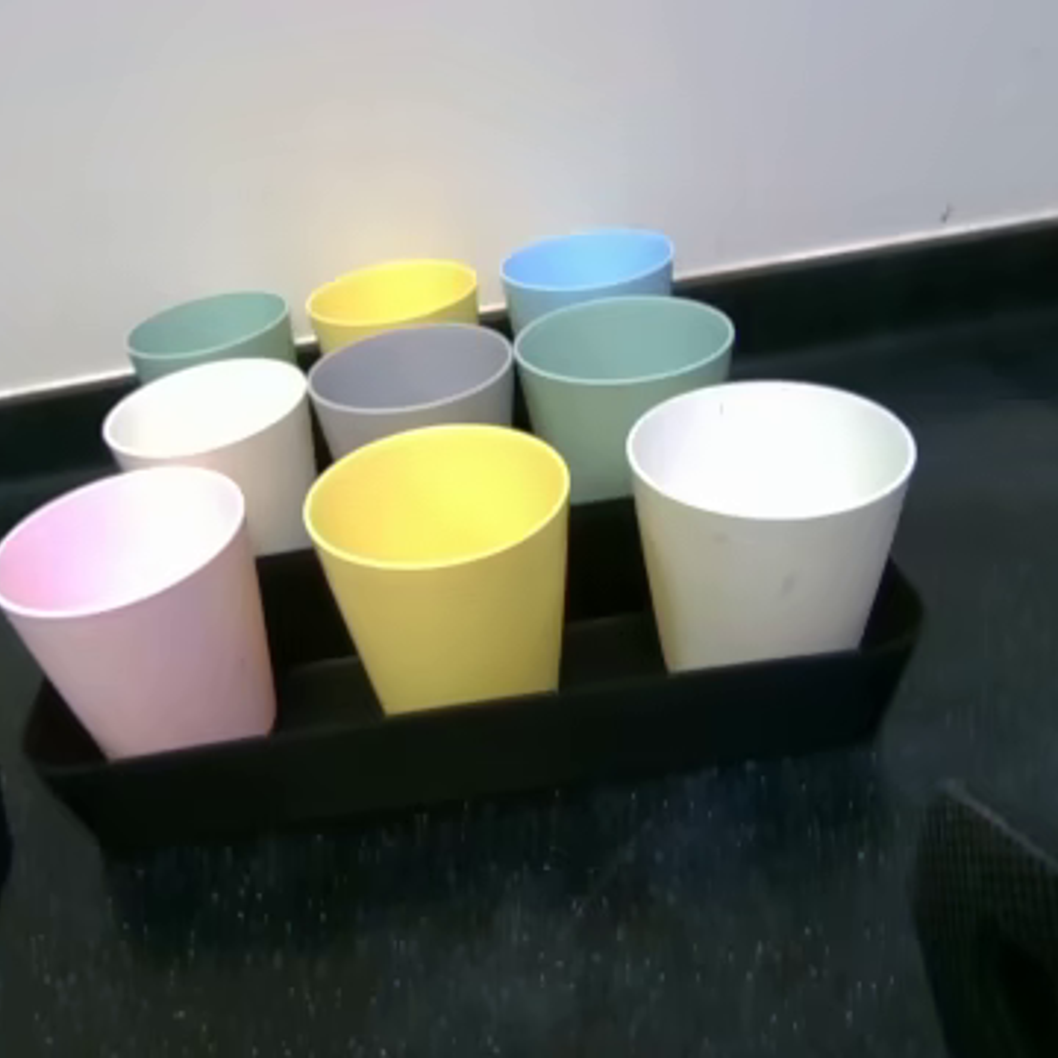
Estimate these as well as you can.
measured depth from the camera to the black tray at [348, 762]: 27.7 centimetres
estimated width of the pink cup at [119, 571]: 6.8 centimetres
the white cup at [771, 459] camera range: 30.0 centimetres
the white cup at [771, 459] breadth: 6.7 centimetres
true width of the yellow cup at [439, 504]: 6.7 centimetres
